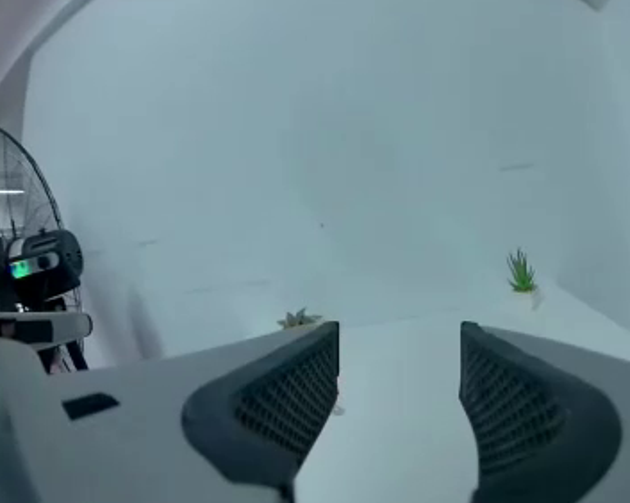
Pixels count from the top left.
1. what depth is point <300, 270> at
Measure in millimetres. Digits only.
664
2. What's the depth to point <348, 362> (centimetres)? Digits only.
52
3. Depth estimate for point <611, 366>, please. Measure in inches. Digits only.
2
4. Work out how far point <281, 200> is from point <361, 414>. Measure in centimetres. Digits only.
46
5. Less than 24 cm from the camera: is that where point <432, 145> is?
no
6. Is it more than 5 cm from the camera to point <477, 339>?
yes
